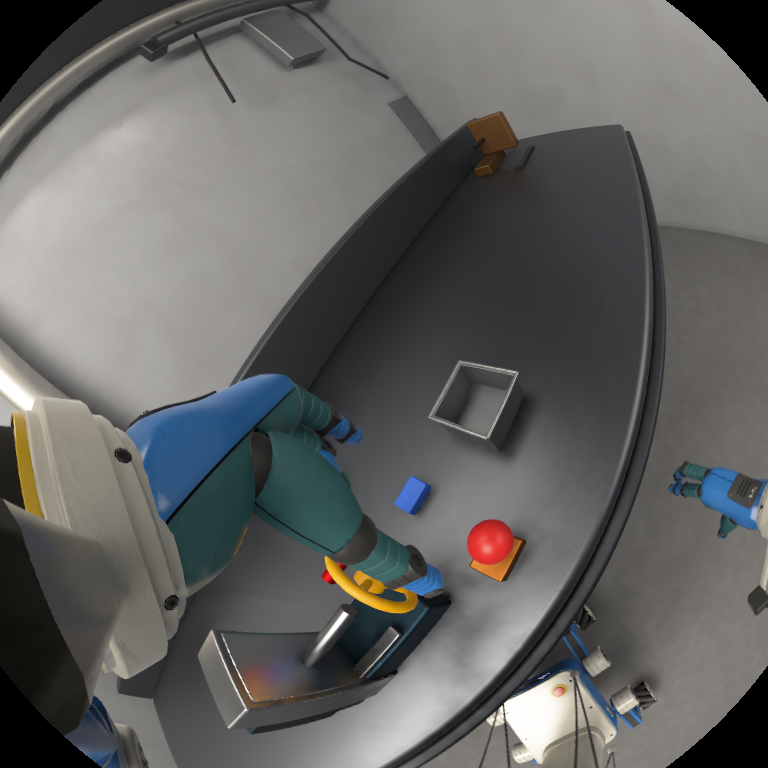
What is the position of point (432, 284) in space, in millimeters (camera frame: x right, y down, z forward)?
(130, -267, 732)

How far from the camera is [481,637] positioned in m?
0.252

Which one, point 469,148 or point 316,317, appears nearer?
point 316,317

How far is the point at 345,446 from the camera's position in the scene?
603mm

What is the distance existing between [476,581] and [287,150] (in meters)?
1.732

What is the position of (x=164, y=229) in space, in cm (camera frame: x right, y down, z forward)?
(-91.9, -64.7, 82.9)

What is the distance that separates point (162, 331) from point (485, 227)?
1269 millimetres

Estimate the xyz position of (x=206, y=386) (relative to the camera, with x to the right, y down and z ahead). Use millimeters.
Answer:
(-790, 11, 1110)

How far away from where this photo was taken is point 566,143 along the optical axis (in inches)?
29.37

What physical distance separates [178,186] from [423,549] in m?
1.511

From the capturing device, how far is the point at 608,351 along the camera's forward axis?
1.147 feet

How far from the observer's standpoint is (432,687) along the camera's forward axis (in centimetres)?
23.1

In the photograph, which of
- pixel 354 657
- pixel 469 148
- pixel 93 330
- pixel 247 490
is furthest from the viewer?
pixel 469 148

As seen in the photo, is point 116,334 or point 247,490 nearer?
point 247,490

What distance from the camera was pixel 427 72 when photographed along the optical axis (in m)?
1.083

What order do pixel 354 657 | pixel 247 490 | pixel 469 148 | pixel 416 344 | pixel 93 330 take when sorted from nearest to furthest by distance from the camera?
pixel 247 490 → pixel 354 657 → pixel 416 344 → pixel 93 330 → pixel 469 148

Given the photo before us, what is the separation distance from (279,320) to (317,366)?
177mm

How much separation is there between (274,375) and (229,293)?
1225mm

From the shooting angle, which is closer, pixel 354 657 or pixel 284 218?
pixel 354 657

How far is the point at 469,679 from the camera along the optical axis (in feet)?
0.715

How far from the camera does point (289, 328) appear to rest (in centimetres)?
74.2

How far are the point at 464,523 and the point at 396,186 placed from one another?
3.370 ft

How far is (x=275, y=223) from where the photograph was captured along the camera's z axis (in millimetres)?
1141
